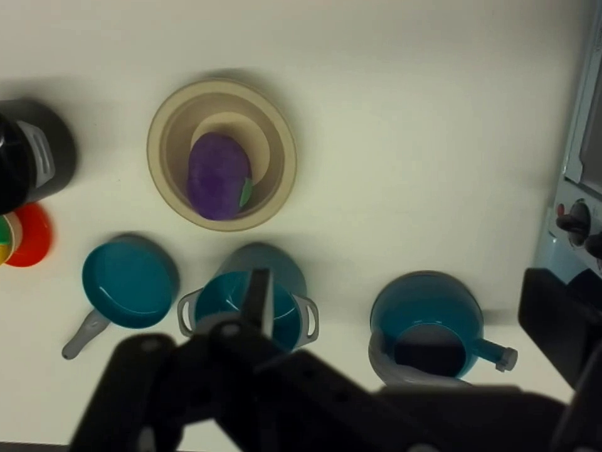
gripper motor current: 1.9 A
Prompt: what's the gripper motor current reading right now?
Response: it's 1.9 A

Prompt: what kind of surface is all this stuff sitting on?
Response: it's all on a flat, whitish tabletop.

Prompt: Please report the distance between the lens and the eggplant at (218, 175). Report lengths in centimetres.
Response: 44.6 cm

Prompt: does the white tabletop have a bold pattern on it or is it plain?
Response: it looks plain, with no bold pattern on it.

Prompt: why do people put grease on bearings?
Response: grease cuts down friction and wear so the parts turn smoothly.

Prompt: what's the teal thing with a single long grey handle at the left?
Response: it looks like a small toy frying pan.

